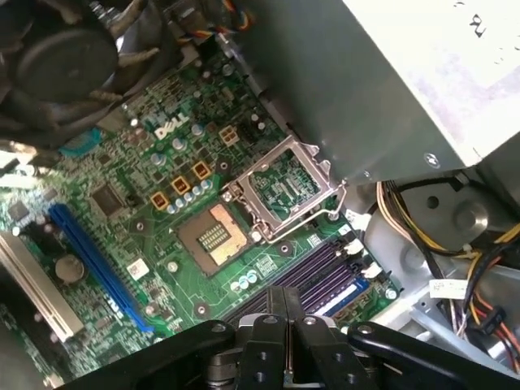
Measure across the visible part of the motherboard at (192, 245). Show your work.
Real size ~ 24.7 cm
Edge pixels: (30, 354), (318, 162)
Apparent size = sqrt((318 - 30)**2 + (354 - 162)**2) = 346 px
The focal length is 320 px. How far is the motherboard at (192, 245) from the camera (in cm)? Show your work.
Depth = focal length * real size / apparent size = 320 * 24.7 / 346 = 22.8 cm
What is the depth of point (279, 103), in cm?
23.3
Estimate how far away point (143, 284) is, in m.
0.233
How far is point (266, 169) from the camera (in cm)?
22.2
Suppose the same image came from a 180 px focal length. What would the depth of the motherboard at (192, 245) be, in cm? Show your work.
Depth = focal length * real size / apparent size = 180 * 24.7 / 346 = 12.8 cm
